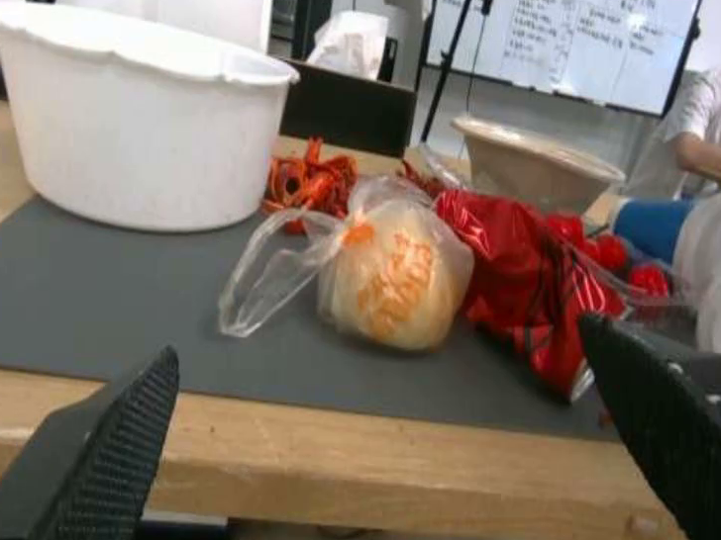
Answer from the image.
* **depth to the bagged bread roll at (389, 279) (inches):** 10.0
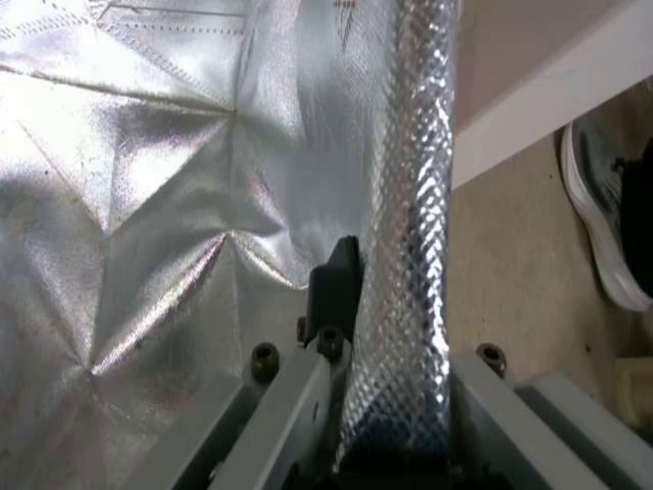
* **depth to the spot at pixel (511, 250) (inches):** 17.4
